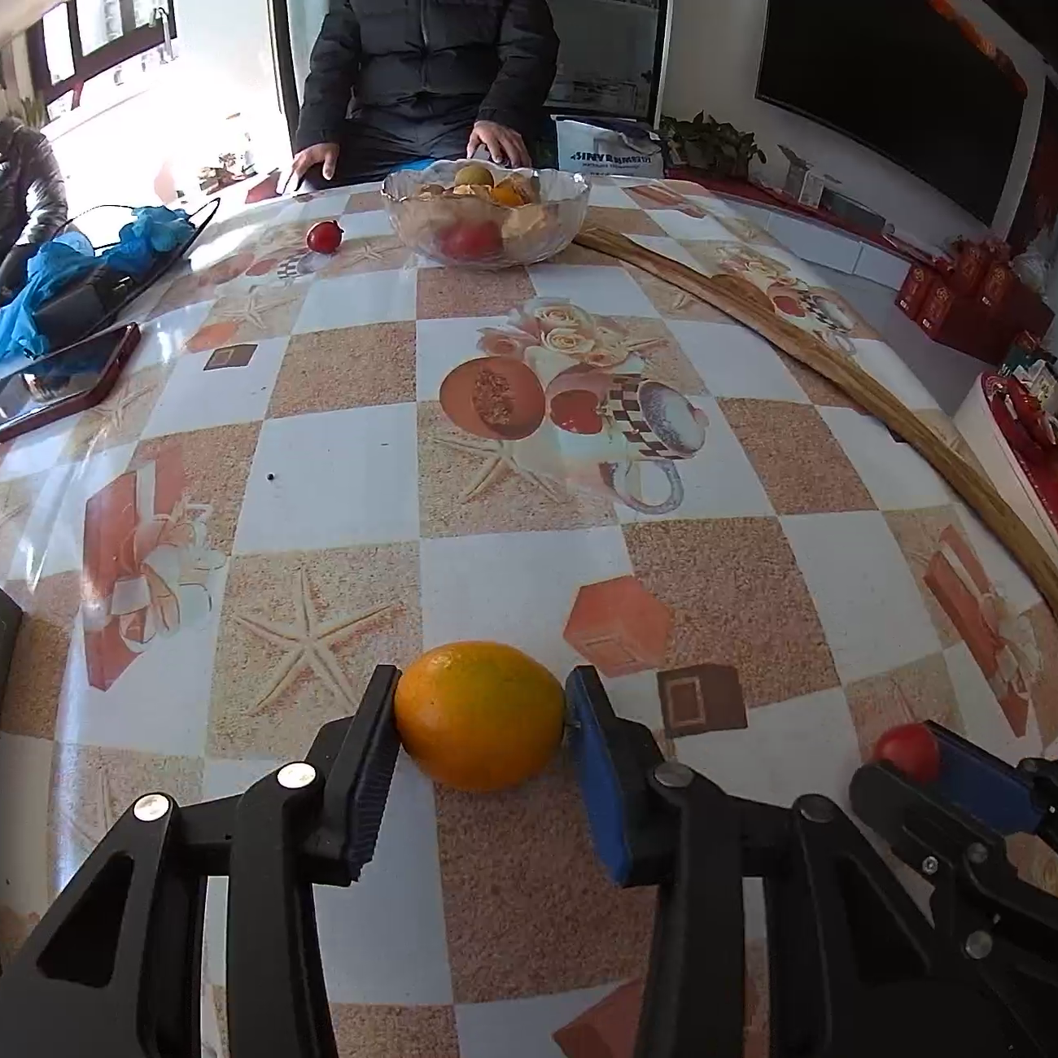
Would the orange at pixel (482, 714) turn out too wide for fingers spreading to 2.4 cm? yes
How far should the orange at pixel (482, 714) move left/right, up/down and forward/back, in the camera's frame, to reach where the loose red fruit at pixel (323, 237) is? 10.3 cm to the left, 23.8 cm up, 16.9 cm forward
